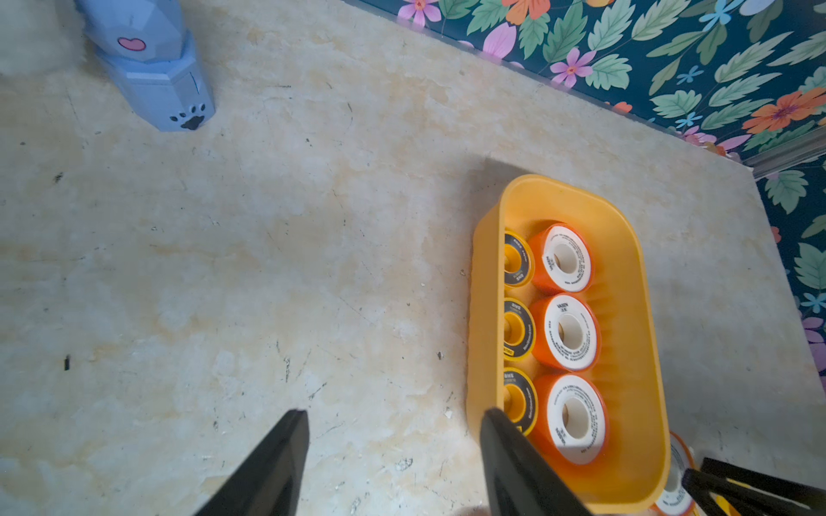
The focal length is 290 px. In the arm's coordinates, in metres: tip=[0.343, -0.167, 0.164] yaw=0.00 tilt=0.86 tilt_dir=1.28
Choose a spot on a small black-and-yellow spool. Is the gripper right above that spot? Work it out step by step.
Small black-and-yellow spool: at (520, 328)
Going straight down, the gripper lands at: (341, 390)
Gap right in the picture ≈ 0.161 m
Gap up in the picture ≈ 0.048 m
Picture right, in the arm's axes = (cos(yaw), sin(yaw)) = (cos(0.00), sin(0.00)) = (1.000, 0.000)
Picture up, in the arm's axes = (-sin(yaw), cos(yaw)) = (0.000, 1.000)
Move = gap right · picture right + gap up · picture up = 0.161 · (1.000, 0.000) + 0.048 · (0.000, 1.000) = (0.161, 0.048) m
Target = tip + move = (0.343, -0.167) + (0.161, 0.048) = (0.504, -0.119) m
Distance to move = √(0.161² + 0.048²) = 0.168 m
Lined up (within 0.02 m)? 0.168 ≥ 0.02, so no
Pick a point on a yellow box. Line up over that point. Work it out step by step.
Yellow box: at (617, 484)
Going straight down, the gripper lands at: (341, 390)
Gap right in the picture ≈ 0.213 m
Gap up in the picture ≈ -0.065 m
Picture right, in the arm's axes = (cos(yaw), sin(yaw)) = (cos(0.00), sin(0.00)) = (1.000, 0.000)
Picture up, in the arm's axes = (-sin(yaw), cos(yaw)) = (0.000, 1.000)
Move = gap right · picture right + gap up · picture up = 0.213 · (1.000, 0.000) + (-0.065) · (0.000, 1.000) = (0.213, -0.065) m
Target = tip + move = (0.343, -0.167) + (0.213, -0.065) = (0.556, -0.232) m
Distance to move = √(0.213² + (-0.065)²) = 0.223 m
Lined up before moving (within 0.02 m)? 0.223 ≥ 0.02, so no
